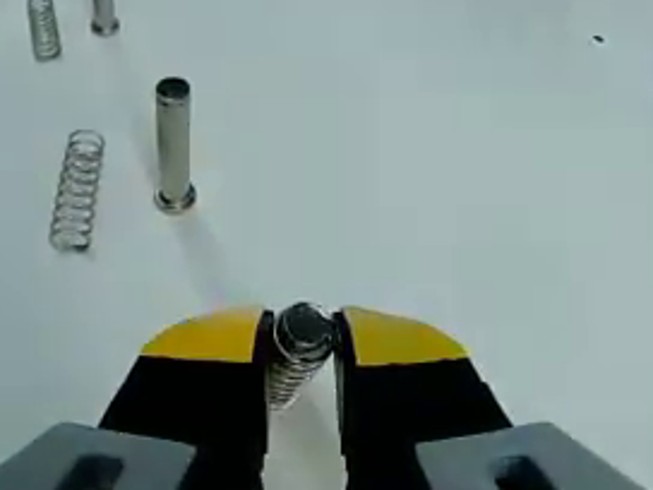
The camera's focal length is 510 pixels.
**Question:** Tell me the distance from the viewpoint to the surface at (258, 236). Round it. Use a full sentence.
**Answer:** In this image, the depth of the surface at (258, 236) is roughly 20 cm.

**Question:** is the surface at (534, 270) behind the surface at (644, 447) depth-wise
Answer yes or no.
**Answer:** yes

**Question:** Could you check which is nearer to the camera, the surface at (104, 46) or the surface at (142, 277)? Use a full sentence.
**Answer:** In the comparison between the surface at (104, 46) and the surface at (142, 277), the closer to the camera is the surface at (142, 277).

